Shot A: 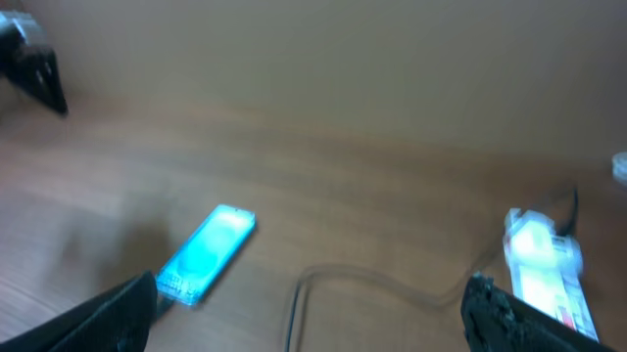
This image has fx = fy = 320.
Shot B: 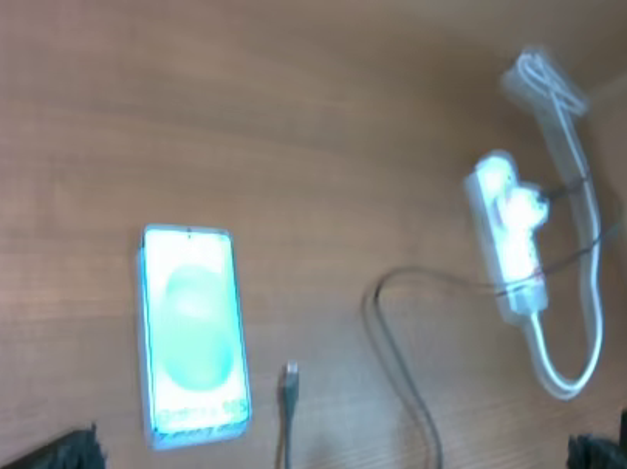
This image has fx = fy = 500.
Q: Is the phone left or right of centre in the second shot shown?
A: left
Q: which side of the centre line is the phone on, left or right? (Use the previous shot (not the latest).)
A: left
